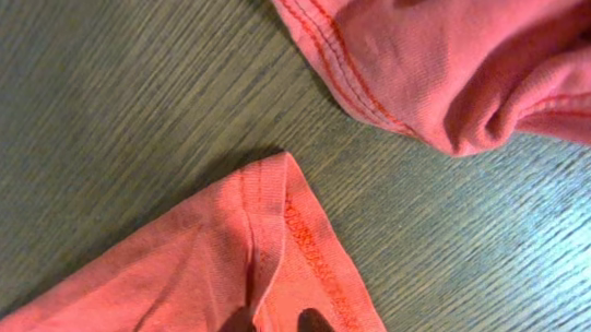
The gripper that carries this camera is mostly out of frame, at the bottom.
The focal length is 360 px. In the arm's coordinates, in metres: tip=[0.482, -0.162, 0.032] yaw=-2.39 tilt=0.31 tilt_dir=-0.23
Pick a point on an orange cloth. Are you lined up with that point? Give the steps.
Orange cloth: at (241, 249)
Spot straight below the gripper: (290, 276)
Error right in the image ≈ -0.017 m
Error up in the image ≈ 0.009 m
Image right, in the arm's axes = (cos(yaw), sin(yaw)) = (cos(-2.39), sin(-2.39)) = (-0.731, -0.683)
Image up, in the arm's axes = (-sin(yaw), cos(yaw)) = (0.683, -0.731)
Move = error right × image right + error up × image up = -0.017 × (-0.731, -0.683) + 0.009 × (0.683, -0.731) = (0.019, 0.005) m
Target = tip + move = (0.482, -0.162) + (0.019, 0.005) = (0.501, -0.157) m
Distance to move = √(0.019² + 0.005²) = 0.01965 m
Lined up (within 0.02 m)? 0.01965 < 0.02, so yes
